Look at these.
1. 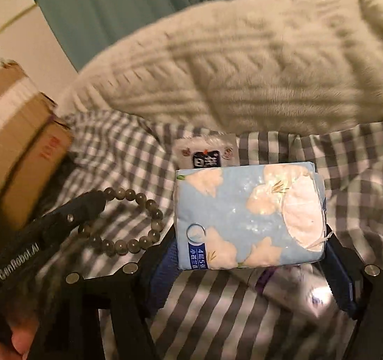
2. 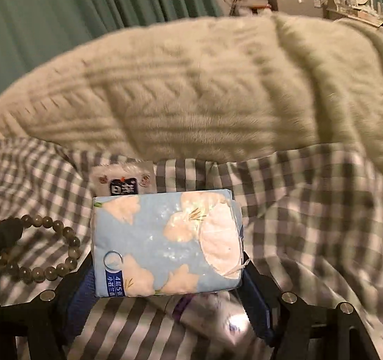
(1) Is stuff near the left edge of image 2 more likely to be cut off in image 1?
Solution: no
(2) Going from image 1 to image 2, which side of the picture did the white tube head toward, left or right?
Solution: left
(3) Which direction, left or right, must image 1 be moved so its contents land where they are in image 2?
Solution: left
